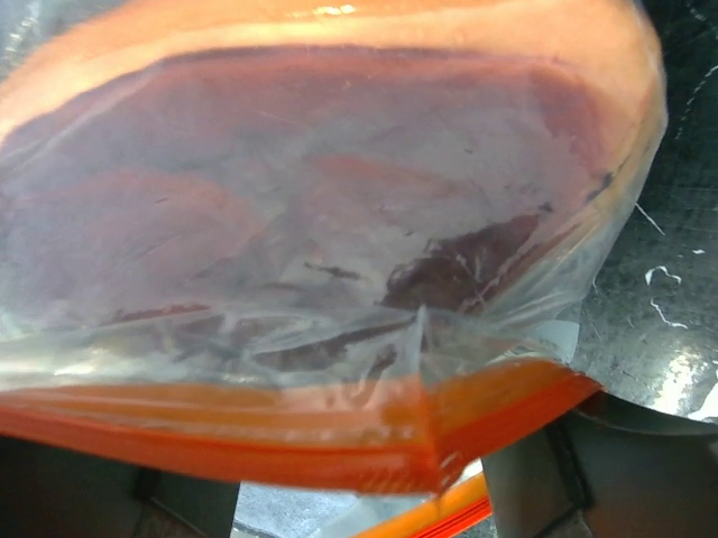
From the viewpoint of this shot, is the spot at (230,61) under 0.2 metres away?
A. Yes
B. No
A
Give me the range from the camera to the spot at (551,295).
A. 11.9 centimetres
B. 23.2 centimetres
A
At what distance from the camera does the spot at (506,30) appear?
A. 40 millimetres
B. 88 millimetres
B
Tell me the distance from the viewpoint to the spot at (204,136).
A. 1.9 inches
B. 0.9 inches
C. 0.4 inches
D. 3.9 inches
D
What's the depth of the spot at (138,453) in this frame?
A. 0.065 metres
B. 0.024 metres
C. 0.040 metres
A
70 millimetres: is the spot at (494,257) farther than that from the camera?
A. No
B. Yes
B
